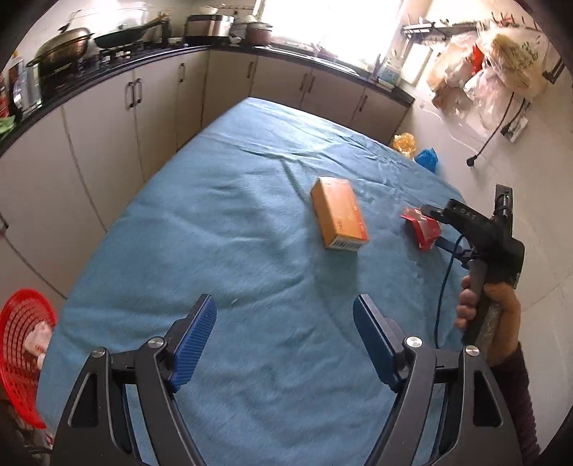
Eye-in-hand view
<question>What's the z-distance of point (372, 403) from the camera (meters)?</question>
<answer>0.149 meters</answer>
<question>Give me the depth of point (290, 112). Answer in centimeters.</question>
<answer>48.2 centimeters</answer>
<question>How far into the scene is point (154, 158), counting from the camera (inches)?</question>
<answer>41.9 inches</answer>
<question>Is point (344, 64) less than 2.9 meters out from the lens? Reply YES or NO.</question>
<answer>YES</answer>
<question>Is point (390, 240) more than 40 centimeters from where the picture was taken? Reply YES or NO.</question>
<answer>NO</answer>
